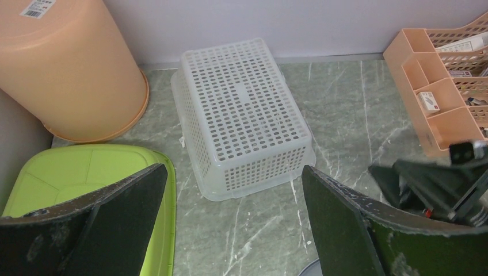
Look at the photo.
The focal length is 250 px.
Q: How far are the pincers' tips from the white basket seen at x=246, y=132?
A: The white basket is 315 millimetres away.
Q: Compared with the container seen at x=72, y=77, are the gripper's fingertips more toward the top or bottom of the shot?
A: The gripper's fingertips are closer to the bottom edge than the container seen at x=72, y=77.
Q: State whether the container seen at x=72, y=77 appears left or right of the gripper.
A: Pretty sure it's left.
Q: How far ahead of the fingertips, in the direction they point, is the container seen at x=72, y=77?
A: 243 millimetres along the approach axis.
